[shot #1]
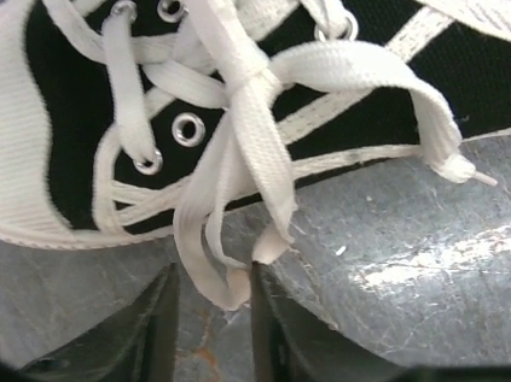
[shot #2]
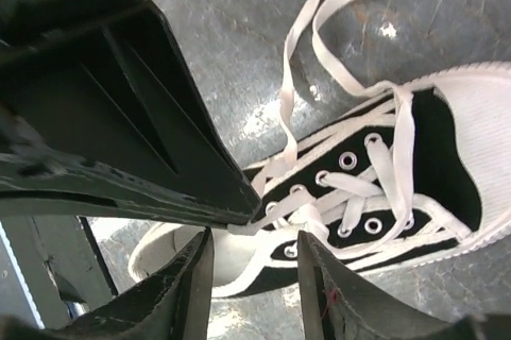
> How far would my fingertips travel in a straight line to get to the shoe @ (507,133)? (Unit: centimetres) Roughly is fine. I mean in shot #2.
About 13 centimetres straight-line.
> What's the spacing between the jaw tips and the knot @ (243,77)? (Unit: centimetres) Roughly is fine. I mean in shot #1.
I'd put it at 7 centimetres.
